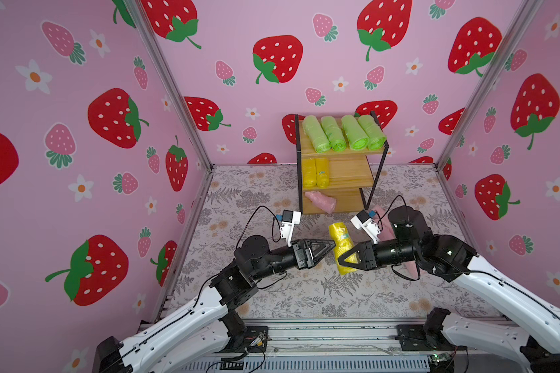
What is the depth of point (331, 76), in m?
0.93
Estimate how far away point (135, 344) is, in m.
0.43
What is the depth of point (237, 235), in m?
0.99
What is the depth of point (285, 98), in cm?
99.2
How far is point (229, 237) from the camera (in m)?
0.98
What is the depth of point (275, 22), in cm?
80.2
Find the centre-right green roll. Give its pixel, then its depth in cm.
(375, 137), 77.2 cm
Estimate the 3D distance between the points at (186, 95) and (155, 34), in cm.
22.5
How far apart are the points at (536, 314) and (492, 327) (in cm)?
17.4
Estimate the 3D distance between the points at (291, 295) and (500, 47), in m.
1.12
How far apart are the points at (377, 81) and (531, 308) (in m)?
0.82
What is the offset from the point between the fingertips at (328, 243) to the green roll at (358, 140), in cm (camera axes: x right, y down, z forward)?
10.7, -29.8, 14.9
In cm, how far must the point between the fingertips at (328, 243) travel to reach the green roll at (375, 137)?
37.0
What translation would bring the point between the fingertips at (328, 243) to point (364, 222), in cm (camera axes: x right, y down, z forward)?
8.9, -5.7, -1.7
